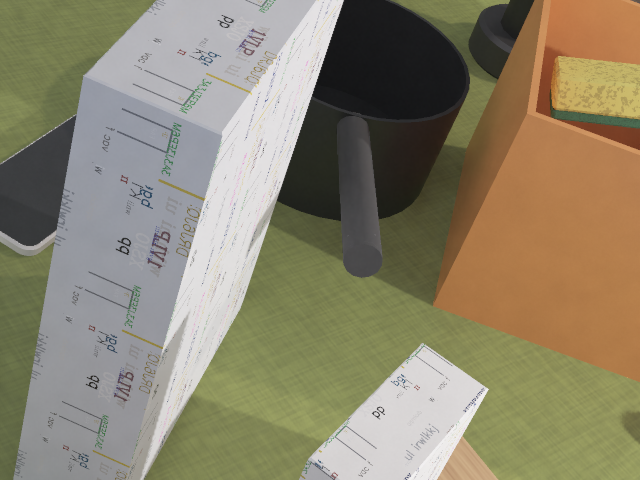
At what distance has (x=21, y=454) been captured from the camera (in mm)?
584

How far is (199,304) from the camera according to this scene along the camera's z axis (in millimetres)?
561

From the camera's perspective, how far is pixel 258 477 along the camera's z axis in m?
0.663

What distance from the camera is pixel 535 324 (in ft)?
2.624

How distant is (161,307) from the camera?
0.492 meters

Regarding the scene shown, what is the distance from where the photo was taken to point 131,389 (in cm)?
52.9

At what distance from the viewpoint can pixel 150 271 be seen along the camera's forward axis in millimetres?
482

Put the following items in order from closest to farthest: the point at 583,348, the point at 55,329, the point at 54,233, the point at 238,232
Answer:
the point at 55,329
the point at 238,232
the point at 54,233
the point at 583,348

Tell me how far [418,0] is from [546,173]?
0.445 metres

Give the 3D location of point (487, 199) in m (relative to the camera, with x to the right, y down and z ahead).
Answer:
(0.107, -0.026, 0.745)

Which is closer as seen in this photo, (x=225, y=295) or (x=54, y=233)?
(x=225, y=295)

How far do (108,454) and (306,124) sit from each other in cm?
31.1

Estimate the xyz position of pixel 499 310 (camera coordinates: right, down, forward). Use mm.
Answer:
(123, 48, 799)

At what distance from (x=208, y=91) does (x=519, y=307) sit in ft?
1.324

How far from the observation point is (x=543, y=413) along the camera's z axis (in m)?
0.763

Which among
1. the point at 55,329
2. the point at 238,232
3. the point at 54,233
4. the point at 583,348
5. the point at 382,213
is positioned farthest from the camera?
the point at 382,213

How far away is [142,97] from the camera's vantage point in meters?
0.432

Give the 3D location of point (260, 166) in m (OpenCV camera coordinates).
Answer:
(-0.029, -0.036, 0.565)

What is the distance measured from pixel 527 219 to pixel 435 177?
0.182 m

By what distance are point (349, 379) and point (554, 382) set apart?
0.487 feet

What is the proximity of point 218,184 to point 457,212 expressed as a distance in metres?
0.422

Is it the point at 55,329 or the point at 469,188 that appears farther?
the point at 469,188

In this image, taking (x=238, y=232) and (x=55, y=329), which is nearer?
(x=55, y=329)
